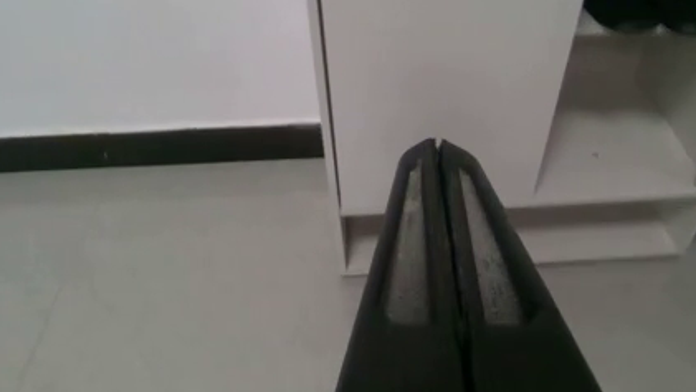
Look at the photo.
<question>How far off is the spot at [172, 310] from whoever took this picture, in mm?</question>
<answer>Roughly 743 millimeters.</answer>
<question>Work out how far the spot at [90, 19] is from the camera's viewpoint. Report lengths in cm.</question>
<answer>Approximately 75.4 centimeters.</answer>
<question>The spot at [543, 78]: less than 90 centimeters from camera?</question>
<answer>yes</answer>
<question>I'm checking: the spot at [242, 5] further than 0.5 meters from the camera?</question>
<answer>yes</answer>
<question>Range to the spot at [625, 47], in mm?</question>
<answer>It's roughly 803 millimeters from the lens.</answer>
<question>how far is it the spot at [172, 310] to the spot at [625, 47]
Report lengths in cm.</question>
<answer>Roughly 77.2 centimeters.</answer>
